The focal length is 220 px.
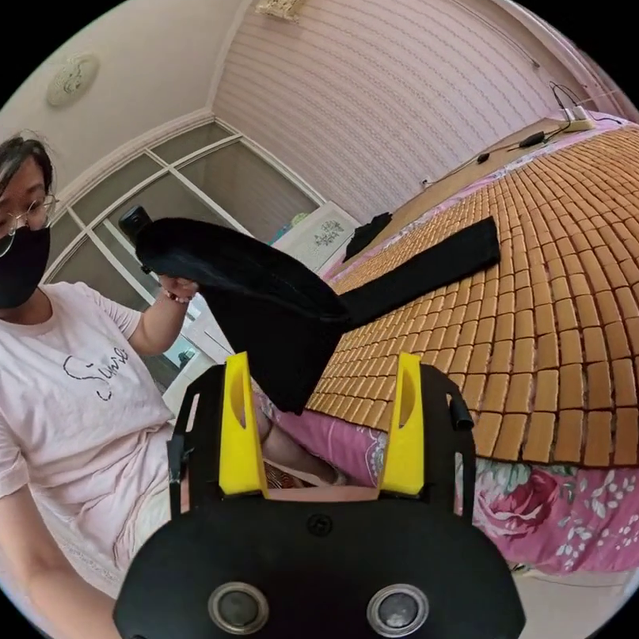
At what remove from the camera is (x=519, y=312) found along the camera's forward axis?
0.608 ft

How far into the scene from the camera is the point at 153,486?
0.228 meters

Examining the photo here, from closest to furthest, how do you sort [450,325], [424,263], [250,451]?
[250,451] → [450,325] → [424,263]

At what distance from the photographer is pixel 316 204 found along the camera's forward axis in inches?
87.46

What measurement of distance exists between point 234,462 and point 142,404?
0.368 m

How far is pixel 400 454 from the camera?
6.0 cm

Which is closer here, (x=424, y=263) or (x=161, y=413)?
(x=161, y=413)

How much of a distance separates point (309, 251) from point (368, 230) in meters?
0.514

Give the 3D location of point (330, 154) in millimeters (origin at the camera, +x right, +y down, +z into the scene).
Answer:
(96, -1540, 1783)

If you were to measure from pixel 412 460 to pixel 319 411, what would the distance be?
1.107 feet

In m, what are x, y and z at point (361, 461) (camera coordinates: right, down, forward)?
(0.053, 0.176, 0.239)

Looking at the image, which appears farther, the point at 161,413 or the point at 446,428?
the point at 161,413

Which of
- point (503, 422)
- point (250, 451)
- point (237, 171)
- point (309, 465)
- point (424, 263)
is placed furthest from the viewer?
point (237, 171)

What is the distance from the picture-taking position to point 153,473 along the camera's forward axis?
0.244m

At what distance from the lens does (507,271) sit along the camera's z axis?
0.241 m

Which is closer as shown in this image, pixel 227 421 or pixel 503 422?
pixel 227 421

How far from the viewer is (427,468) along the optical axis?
5.5 centimetres

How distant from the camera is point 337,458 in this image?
290mm

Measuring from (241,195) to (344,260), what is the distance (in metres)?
1.568

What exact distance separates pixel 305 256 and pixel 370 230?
57.3 centimetres

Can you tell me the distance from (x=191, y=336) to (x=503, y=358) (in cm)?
160.6

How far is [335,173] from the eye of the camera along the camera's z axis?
1.919m

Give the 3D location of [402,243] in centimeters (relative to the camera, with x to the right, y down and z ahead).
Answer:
(32.5, -30.7, 83.1)
